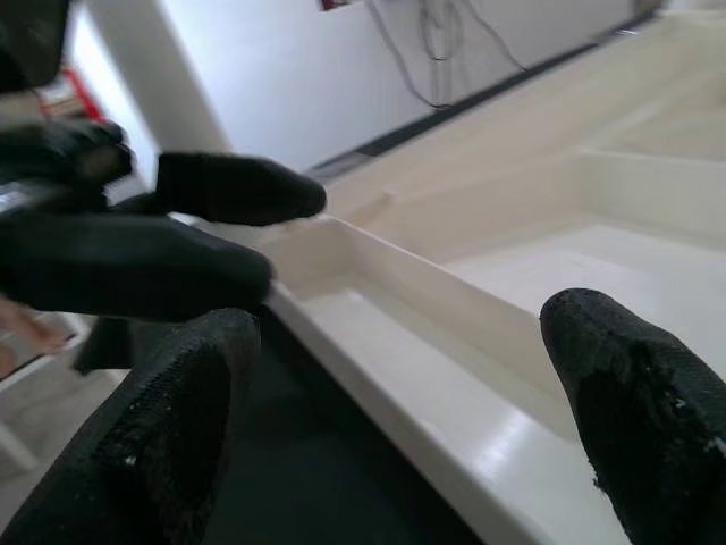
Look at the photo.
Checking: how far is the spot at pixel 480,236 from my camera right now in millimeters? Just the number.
250
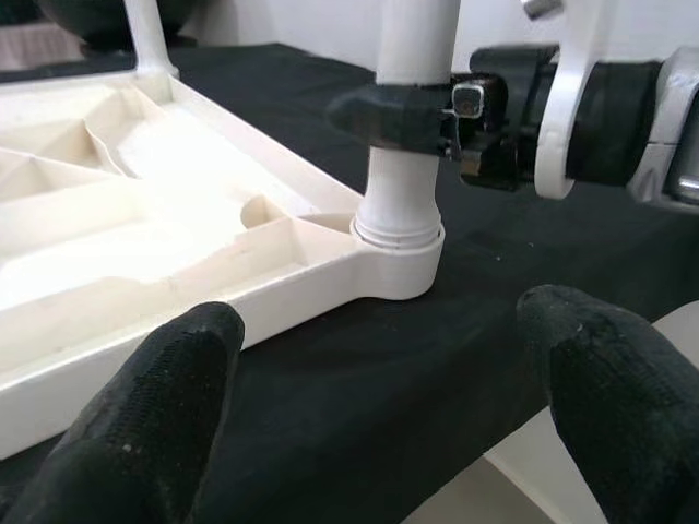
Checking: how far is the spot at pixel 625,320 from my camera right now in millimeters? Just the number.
76
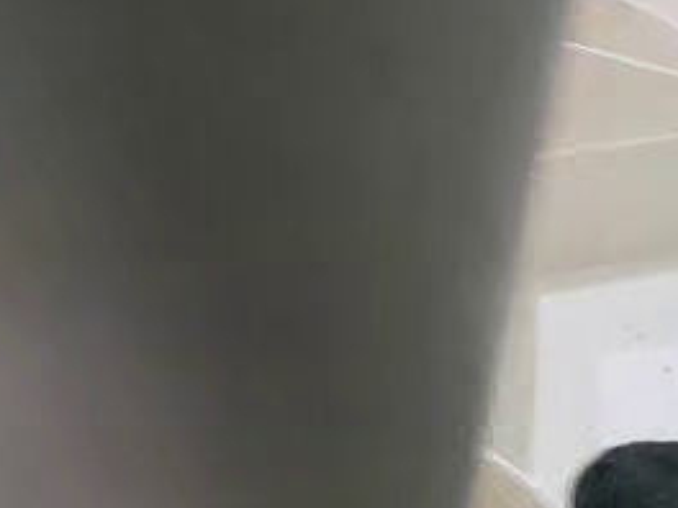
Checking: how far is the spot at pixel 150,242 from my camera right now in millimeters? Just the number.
52
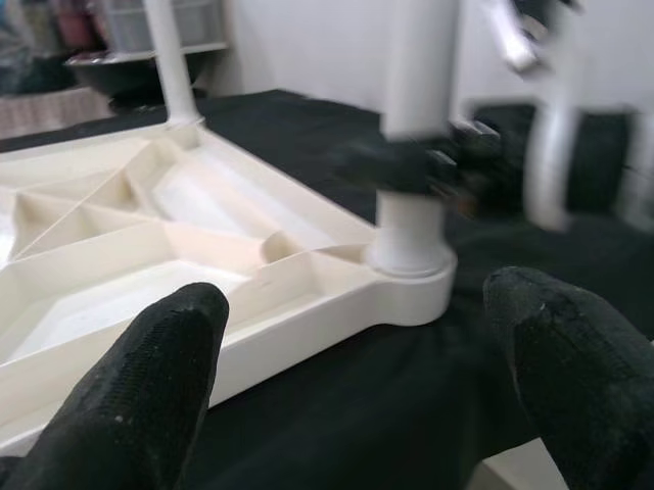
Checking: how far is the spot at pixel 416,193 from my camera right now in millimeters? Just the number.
213
